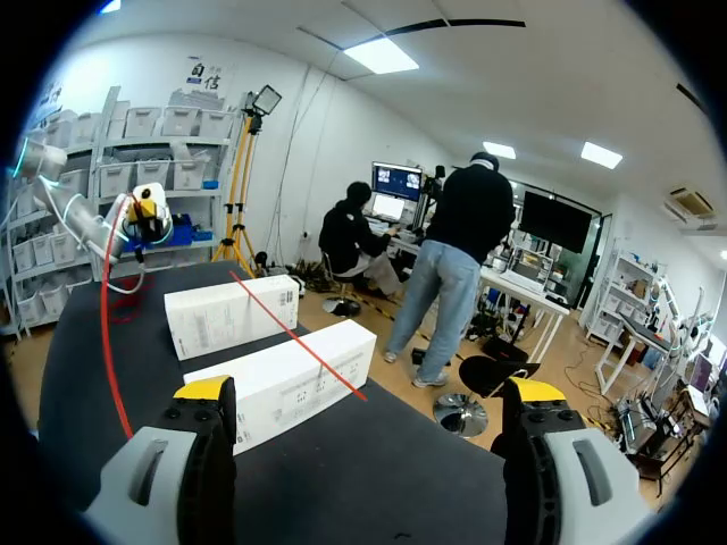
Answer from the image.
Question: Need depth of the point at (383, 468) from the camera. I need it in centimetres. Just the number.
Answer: 24.8

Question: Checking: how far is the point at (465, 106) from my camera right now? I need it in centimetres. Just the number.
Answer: 241.9

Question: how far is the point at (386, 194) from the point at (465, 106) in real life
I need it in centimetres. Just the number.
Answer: 176.5

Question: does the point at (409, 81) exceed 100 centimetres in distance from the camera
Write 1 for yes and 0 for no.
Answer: 1

